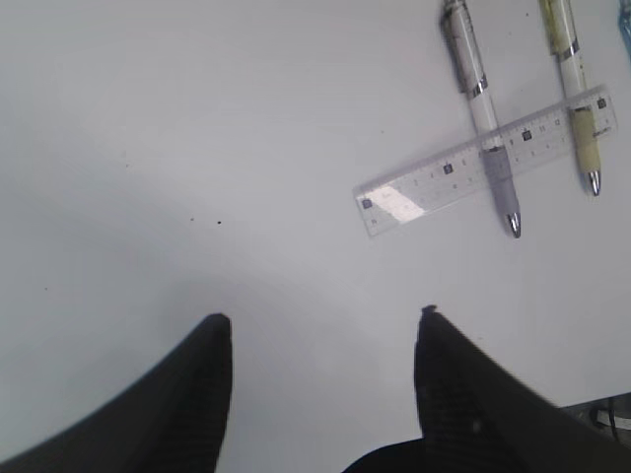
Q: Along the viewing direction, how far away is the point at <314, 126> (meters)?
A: 0.235 meters.
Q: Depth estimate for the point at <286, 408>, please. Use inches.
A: 9.4 inches.
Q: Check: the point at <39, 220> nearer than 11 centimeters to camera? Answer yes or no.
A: No.
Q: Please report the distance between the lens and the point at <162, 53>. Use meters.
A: 0.214 meters.
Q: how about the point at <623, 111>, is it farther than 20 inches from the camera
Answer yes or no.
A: No.
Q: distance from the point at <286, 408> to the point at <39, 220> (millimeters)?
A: 141 millimeters.
